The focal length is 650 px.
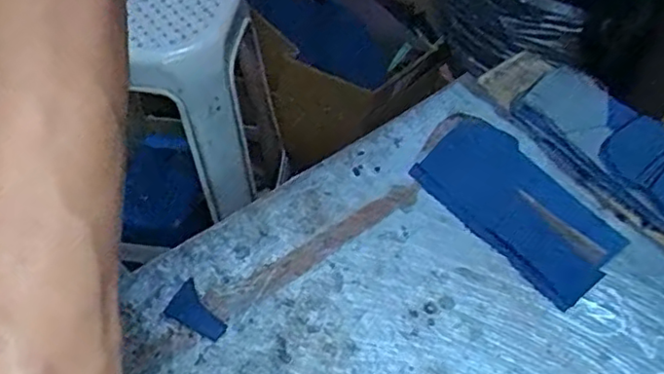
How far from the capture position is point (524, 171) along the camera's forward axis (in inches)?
17.75

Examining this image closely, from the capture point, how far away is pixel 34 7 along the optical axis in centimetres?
23.8

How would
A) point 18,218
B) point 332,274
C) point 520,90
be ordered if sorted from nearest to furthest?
point 18,218 → point 332,274 → point 520,90

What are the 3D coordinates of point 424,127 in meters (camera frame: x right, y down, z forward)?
(0.067, -0.044, 0.473)

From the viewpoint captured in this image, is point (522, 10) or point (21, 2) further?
point (522, 10)

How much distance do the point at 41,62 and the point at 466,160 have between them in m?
0.30

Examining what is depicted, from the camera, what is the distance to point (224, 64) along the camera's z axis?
3.388 ft

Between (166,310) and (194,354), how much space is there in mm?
32

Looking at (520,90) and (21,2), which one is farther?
(520,90)

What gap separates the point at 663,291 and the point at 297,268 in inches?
9.10

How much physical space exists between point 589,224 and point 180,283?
0.869ft

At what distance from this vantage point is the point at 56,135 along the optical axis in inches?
9.22

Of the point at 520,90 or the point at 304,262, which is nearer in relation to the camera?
the point at 304,262

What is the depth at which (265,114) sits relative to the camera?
1396 millimetres

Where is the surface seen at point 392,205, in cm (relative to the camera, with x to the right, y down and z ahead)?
(4.1, 1.2, 43.7)

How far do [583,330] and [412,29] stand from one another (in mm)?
1253

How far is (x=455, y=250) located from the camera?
41.8 centimetres

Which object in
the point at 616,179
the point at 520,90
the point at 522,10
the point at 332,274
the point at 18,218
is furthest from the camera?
the point at 522,10

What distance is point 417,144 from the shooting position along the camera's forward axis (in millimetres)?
466

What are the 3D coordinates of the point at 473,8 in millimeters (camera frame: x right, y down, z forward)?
(283, -357, 1294)

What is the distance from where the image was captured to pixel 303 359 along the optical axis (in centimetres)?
37.1

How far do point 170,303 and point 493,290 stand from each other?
0.644ft

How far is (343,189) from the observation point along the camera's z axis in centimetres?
44.4
